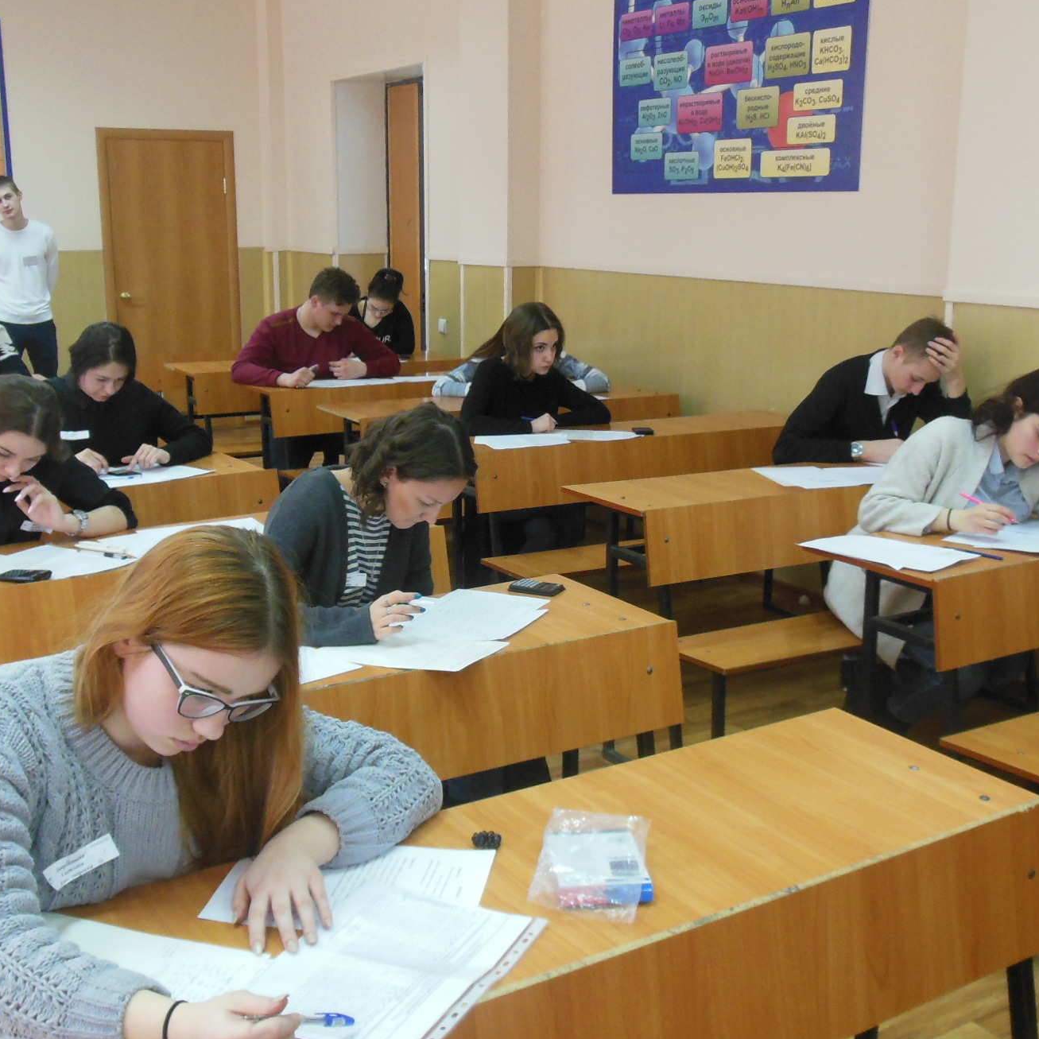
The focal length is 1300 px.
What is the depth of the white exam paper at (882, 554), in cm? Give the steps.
Edge pixels: (802, 545), (983, 557)
True size ≈ 43.8 cm
Apparent size = √((983 - 802)² + (557 - 545)²) = 181 px
Distance = focal length × true size / apparent size = 1300 × 43.8 / 181 = 314.6 cm
